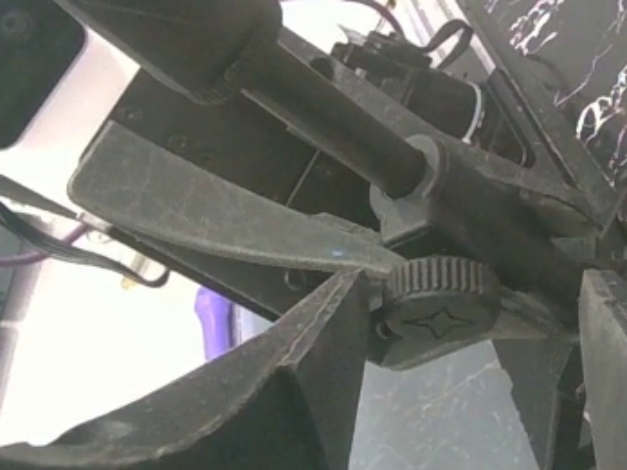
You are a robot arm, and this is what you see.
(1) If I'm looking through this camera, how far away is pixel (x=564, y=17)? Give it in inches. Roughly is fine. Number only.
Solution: 22
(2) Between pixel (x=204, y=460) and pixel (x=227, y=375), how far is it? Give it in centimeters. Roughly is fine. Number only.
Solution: 3
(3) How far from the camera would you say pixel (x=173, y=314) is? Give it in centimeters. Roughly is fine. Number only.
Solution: 133
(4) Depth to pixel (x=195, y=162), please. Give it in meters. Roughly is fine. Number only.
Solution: 0.22
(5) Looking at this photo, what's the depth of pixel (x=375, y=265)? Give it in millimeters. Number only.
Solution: 176
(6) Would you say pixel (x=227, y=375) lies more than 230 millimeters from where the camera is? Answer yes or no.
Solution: no
